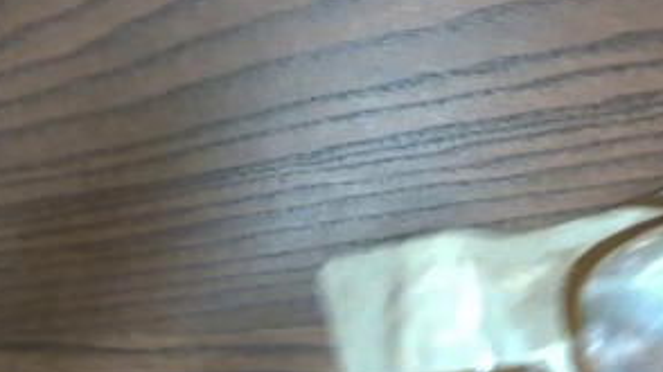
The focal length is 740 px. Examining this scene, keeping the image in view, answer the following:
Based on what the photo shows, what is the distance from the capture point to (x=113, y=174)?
0.777 ft

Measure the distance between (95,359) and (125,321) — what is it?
0.052 feet

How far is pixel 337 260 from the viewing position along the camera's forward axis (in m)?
0.246

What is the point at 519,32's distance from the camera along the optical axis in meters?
0.256

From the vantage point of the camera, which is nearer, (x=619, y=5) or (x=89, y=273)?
(x=89, y=273)

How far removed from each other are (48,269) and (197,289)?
48mm

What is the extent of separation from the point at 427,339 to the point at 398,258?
0.030 metres

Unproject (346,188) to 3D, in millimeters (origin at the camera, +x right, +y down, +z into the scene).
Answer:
(5, 1, 247)

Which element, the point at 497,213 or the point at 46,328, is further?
the point at 497,213

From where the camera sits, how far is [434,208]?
25.1 centimetres

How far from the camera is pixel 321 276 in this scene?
24.5cm

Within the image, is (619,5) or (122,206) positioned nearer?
(122,206)

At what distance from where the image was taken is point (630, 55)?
0.858 ft

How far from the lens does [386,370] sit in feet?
0.812

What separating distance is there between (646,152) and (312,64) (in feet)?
0.397

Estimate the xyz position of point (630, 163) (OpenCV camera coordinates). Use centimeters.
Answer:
(10.5, -0.7, 26.1)

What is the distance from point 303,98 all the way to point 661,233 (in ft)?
0.434

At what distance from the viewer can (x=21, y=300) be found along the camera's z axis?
232mm

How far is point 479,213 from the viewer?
0.252m

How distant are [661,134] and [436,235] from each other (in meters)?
0.088

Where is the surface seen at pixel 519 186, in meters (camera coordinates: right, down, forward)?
(0.065, 0.001, 0.255)
